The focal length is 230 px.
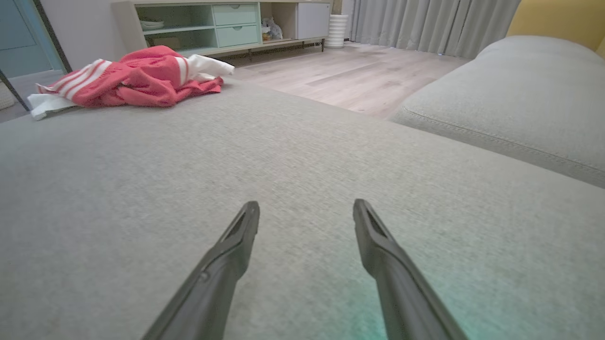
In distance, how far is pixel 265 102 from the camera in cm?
31.4

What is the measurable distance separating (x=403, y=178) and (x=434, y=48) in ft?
11.671

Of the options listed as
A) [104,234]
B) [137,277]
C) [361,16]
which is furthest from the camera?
[361,16]

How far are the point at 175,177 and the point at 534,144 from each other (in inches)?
18.57

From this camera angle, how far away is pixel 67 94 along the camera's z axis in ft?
0.967

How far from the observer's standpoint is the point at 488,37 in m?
2.474

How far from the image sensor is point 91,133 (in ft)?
0.785

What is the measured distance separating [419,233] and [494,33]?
3.516 meters

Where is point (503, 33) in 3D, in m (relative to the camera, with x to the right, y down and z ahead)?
(2.150, -1.677, 2.381)

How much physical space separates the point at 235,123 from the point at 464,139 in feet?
1.202

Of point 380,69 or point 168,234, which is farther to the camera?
point 380,69

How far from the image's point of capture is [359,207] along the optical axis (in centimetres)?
10.0

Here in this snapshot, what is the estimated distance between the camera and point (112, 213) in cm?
14.7

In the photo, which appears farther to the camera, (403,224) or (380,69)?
(380,69)

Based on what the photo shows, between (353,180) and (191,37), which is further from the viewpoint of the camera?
(191,37)

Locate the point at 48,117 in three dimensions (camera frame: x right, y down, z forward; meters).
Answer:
(-0.339, -0.095, 0.294)

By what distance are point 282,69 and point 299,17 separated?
2.296ft

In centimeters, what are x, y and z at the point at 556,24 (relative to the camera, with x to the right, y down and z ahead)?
(190.3, -123.6, 160.0)

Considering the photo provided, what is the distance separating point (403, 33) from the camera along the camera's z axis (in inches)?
117.15

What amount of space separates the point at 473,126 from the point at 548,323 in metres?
0.373

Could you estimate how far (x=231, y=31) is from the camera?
1.868 m

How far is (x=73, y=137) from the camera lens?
236mm

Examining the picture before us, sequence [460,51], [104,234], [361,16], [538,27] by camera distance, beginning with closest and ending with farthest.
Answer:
[104,234] < [538,27] < [460,51] < [361,16]
